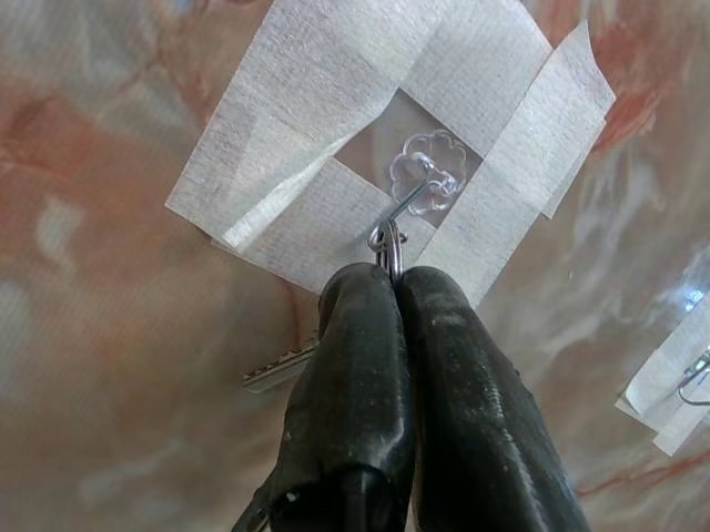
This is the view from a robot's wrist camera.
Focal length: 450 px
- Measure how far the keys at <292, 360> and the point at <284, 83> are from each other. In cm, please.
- around 7.3cm
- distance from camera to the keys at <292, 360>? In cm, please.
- around 12.6cm
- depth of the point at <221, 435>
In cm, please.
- around 12.9cm
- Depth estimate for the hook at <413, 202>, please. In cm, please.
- around 12.4cm
